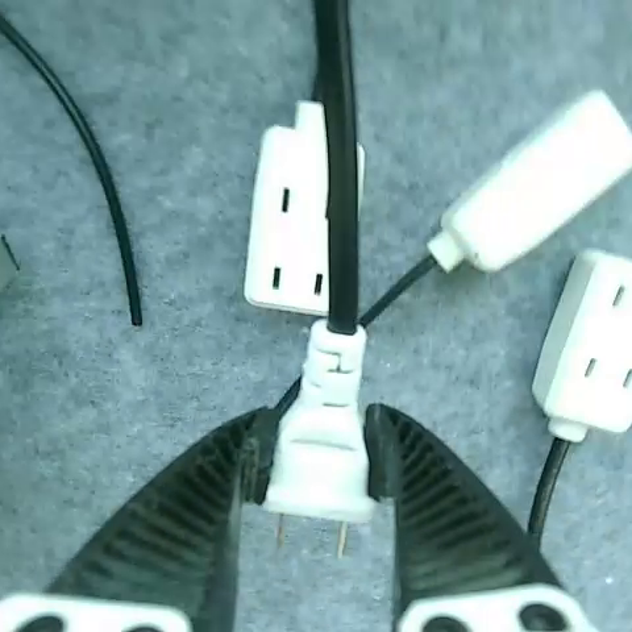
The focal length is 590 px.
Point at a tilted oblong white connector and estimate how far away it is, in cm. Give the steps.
Location: (541, 177)
Edge pixels: (504, 156), (561, 227)
Apparent size = sqrt((561 - 504)**2 + (227 - 156)**2) = 91 px
True size ~ 2.4 cm
Depth = focal length * true size / apparent size = 590 * 2.4 / 91 = 15.6 cm
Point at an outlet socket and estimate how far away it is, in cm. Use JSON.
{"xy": [292, 216], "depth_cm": 16.2}
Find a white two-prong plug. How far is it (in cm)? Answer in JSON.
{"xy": [320, 468], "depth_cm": 11.7}
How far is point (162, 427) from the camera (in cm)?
20.1
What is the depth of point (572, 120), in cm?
14.9
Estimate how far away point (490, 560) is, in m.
0.09
